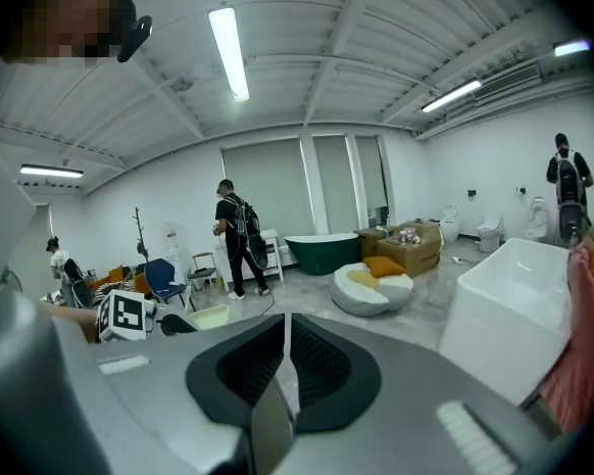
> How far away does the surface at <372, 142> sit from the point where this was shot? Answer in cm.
309.9 cm.
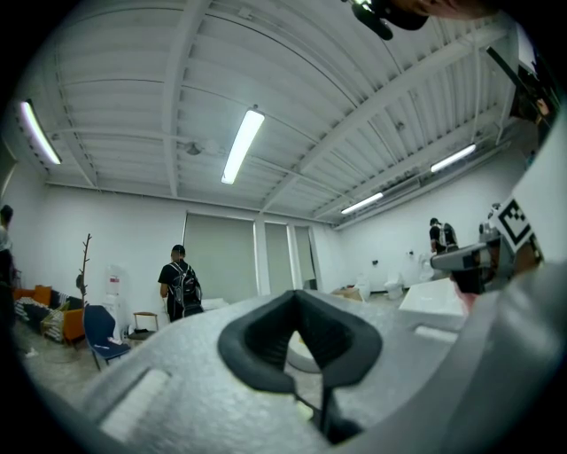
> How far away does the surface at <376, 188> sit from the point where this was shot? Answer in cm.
316.4 cm.
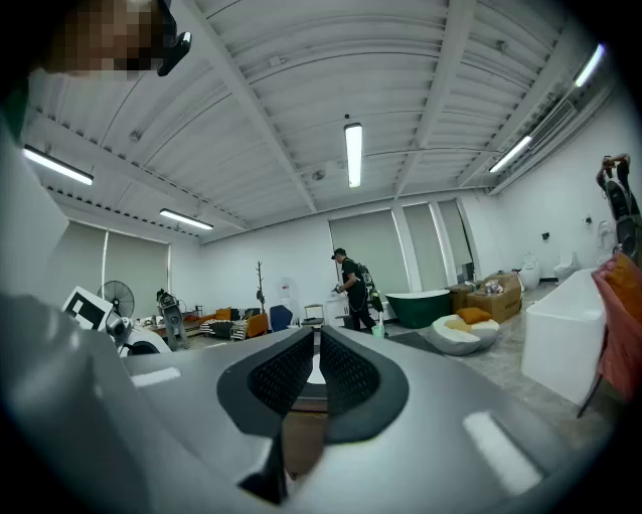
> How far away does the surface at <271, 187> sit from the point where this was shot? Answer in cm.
250.6 cm.
